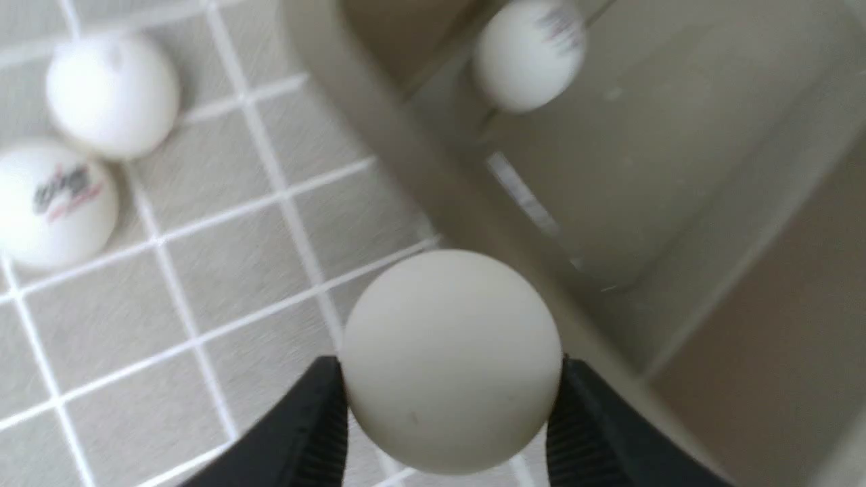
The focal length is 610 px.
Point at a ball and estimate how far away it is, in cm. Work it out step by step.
Pixel: (452, 350)
Edge pixels: (346, 388), (558, 335)
Apparent size = sqrt((558 - 346)^2 + (388 - 335)^2) = 219 px
Physical size: about 3.7 cm
Depth = focal length * physical size / apparent size = 610 * 3.7 / 219 = 10.3 cm
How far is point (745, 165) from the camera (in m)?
0.296
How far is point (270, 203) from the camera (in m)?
0.235
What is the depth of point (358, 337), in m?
0.104
